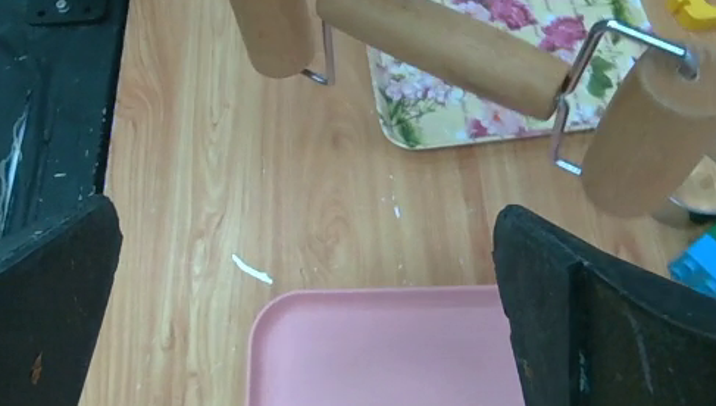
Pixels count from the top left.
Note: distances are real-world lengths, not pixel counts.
Q1. Judging from the image, how far is the point at (294,53) from the point at (531,199)? Reply in plain English.
A1. roughly 24.4 cm

Q2. Let me know the depth of the point at (671,269). Reply in plain English.
A2. The point at (671,269) sits about 41.7 cm away.

Q3. The point at (108,343) to the point at (475,61), how far? Reply in plain English.
A3. My estimate is 32.7 cm.

Q4. Let me know the depth of the point at (531,199). Reply in plain English.
A4. Roughly 44.2 cm from the viewpoint.

Q5. Where along the depth axis is the point at (294,53), counting from the camera? Reply in plain English.
A5. About 25.5 cm.

Q6. between the point at (108,343) and the point at (475,61) which is further from camera
Reply in plain English.
A6. The point at (108,343) is more distant.

Q7. please estimate depth for the point at (75,68)
Reply in plain English.
A7. I'd say 49.3 cm.

Q8. i need the depth for the point at (684,361)
Reply in plain English.
A8. Looks like 7.2 cm.

